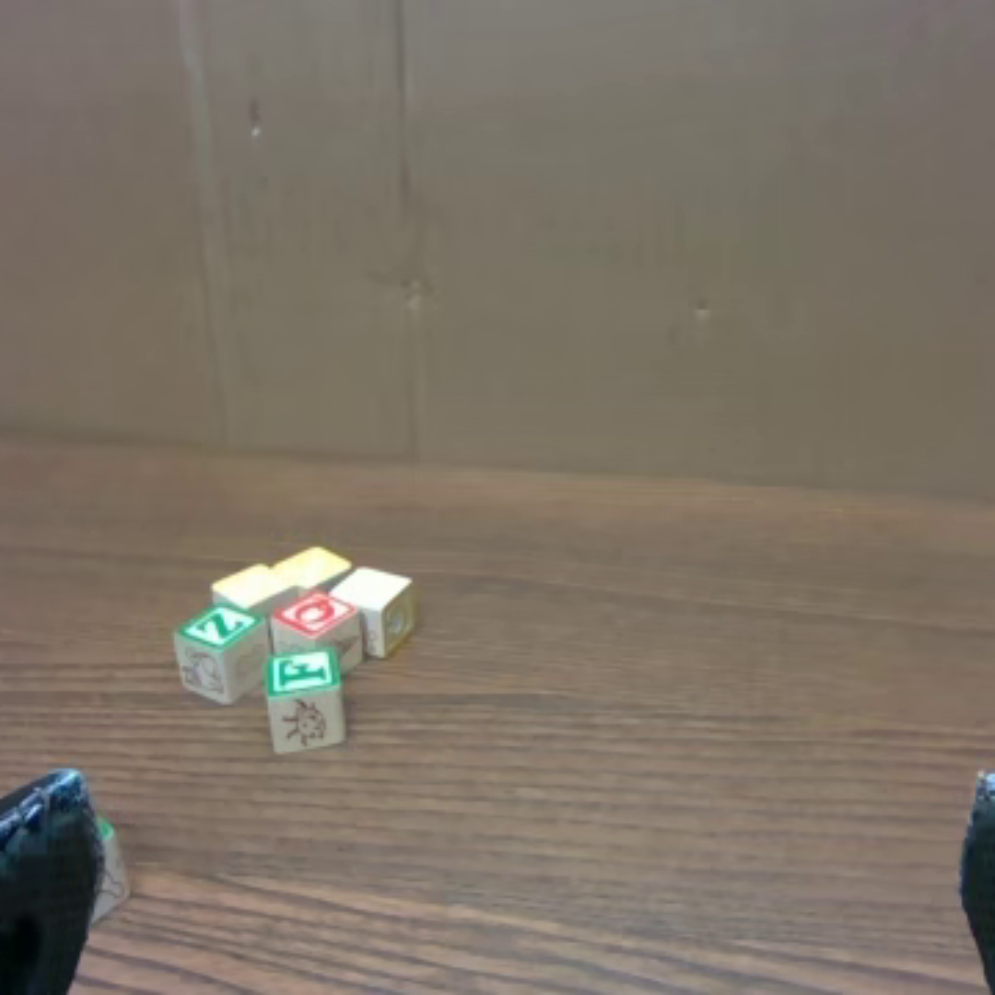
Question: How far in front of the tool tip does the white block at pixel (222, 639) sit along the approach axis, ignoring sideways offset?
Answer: 0.261 meters

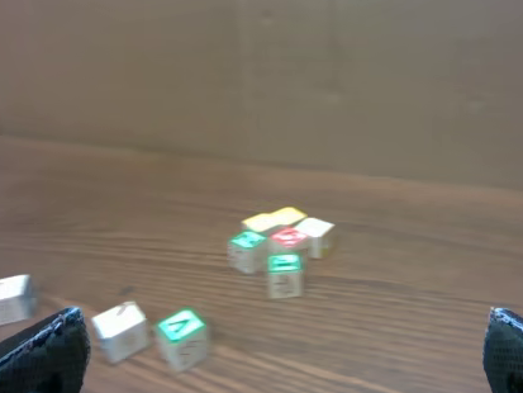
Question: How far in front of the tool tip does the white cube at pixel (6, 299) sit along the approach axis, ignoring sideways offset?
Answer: 0.208 meters

